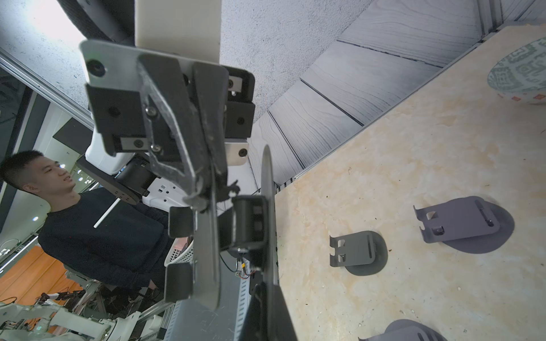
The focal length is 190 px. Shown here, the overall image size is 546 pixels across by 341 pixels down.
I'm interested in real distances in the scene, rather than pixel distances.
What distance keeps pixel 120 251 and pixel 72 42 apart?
0.877 m

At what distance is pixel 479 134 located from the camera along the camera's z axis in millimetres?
324

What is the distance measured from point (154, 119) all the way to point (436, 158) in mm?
444

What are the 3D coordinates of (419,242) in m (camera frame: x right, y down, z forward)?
(0.235, 0.089, 0.297)

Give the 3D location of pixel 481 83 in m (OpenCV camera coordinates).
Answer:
(0.411, -0.177, 0.371)

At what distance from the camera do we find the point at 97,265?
939mm

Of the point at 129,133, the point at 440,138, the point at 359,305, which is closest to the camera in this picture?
the point at 129,133

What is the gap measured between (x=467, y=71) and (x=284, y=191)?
0.497 meters

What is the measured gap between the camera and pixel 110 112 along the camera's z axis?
0.352 feet

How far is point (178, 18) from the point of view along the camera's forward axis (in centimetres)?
9.6

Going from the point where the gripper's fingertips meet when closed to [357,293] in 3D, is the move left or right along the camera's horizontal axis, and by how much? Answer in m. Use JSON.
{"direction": "right", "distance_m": 0.146}

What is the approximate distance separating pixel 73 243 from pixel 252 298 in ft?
4.048

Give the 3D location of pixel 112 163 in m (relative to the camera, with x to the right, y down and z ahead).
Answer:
(-0.280, -0.030, 0.342)

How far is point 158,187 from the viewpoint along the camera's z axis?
0.368 meters

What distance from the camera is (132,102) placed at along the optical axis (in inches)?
4.14

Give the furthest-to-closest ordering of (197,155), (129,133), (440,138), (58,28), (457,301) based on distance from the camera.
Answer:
1. (58,28)
2. (440,138)
3. (457,301)
4. (129,133)
5. (197,155)

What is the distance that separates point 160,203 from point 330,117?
52.4 centimetres

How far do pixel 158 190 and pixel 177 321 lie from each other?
20.02 inches

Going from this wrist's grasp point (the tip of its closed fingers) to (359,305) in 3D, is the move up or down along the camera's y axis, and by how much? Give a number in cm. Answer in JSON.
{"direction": "down", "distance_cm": 13.4}

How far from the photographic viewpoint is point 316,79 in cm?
55.2

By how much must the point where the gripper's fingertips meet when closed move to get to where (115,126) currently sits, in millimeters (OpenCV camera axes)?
(-89, -80, 14)

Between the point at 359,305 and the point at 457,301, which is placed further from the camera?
the point at 359,305

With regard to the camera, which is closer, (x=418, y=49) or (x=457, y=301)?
(x=457, y=301)

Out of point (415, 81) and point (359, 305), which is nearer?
point (359, 305)

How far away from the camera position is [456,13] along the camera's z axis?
0.462m

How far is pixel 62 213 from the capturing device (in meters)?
0.882

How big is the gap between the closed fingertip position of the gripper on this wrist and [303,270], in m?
0.349
